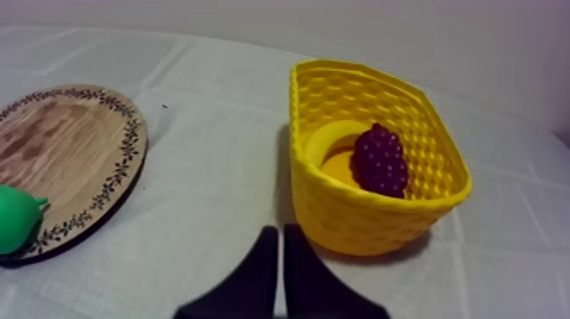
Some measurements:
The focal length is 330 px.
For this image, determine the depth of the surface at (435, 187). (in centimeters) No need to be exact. The depth is 34 centimeters.
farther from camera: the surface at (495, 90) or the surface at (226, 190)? I'd go with the surface at (495, 90).
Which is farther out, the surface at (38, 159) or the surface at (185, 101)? It would be the surface at (185, 101).
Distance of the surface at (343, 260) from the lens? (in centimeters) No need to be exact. Approximately 31 centimeters.
